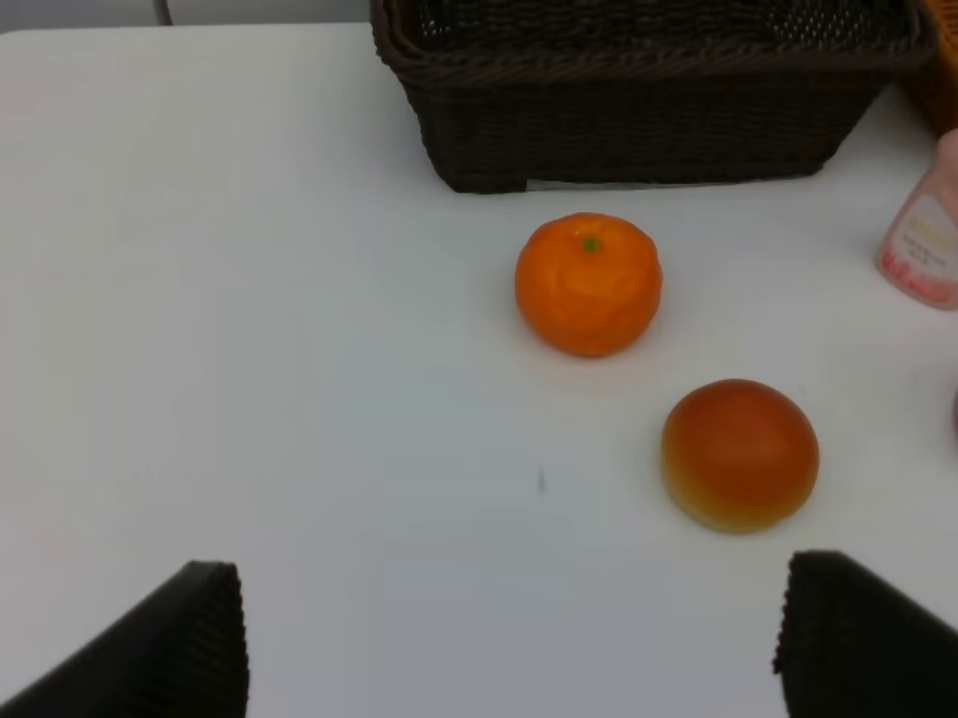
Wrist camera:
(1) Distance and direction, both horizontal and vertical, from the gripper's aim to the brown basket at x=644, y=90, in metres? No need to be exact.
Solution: right: 0.07 / up: 0.02
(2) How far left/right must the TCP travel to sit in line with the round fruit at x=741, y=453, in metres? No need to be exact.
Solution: right: 0.10
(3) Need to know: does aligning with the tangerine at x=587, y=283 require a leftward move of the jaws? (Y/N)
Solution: N
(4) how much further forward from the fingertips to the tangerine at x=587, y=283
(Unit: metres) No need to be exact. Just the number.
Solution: 0.29
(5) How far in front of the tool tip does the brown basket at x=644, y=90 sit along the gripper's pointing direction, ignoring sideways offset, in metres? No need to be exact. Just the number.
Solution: 0.36
